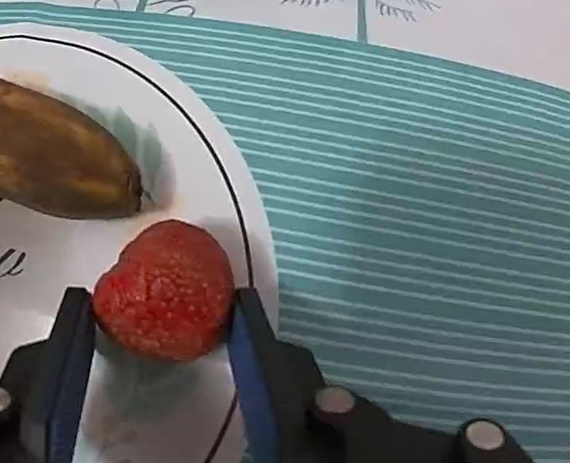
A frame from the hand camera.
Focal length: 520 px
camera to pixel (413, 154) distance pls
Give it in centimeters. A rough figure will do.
Somewhere near 15 centimeters.
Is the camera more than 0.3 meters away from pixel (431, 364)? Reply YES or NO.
NO
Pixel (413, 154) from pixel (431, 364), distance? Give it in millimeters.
It's about 62 millimeters.
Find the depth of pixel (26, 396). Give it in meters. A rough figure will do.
It's roughly 0.08 meters from the lens.
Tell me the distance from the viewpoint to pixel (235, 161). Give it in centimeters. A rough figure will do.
Looks like 15 centimeters.
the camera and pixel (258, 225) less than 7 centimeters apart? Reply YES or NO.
NO
